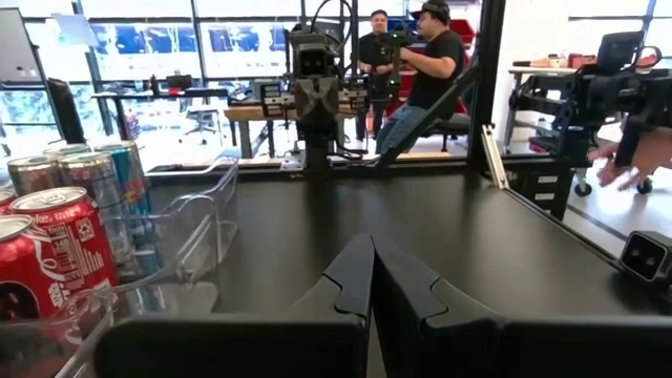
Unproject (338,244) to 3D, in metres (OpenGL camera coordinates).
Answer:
(-0.001, -0.081, -0.530)

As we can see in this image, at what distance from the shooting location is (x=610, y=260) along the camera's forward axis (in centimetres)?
47.1

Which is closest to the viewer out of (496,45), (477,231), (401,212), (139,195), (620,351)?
(620,351)

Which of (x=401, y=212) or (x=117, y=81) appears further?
(x=117, y=81)

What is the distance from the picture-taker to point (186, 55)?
3.572 meters

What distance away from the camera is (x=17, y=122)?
138.66 inches

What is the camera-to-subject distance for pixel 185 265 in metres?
0.359

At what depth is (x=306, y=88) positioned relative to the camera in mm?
543

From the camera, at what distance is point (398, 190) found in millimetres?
726

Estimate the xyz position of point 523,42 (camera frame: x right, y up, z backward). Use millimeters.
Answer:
(2000, 1627, -3659)

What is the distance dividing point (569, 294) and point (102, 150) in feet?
2.071

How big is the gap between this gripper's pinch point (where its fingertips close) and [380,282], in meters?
0.023

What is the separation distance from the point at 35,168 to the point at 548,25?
14.677ft

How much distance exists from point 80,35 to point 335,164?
4029 mm

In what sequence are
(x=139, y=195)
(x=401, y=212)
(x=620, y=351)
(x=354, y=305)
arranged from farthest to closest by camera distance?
(x=401, y=212), (x=139, y=195), (x=354, y=305), (x=620, y=351)

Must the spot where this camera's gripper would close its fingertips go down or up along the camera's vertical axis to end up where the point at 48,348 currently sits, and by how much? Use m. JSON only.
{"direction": "down", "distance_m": 0.106}

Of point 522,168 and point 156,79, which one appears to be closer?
point 522,168

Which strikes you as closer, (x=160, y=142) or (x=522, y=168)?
(x=522, y=168)

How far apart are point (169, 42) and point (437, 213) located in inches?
152.04

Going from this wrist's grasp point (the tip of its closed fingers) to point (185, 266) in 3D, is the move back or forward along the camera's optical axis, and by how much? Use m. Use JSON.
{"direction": "forward", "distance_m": 0.250}

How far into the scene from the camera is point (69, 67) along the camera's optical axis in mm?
3537

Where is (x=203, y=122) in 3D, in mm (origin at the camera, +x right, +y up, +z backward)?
(-1434, 736, -3566)

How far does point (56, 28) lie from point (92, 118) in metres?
0.931

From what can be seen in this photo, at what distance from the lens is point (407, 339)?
0.068 m

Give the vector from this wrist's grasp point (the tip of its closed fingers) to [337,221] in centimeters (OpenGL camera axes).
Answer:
(-1.3, -3.2, -49.2)

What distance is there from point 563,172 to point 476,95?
0.367 metres

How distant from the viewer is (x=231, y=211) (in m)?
0.564
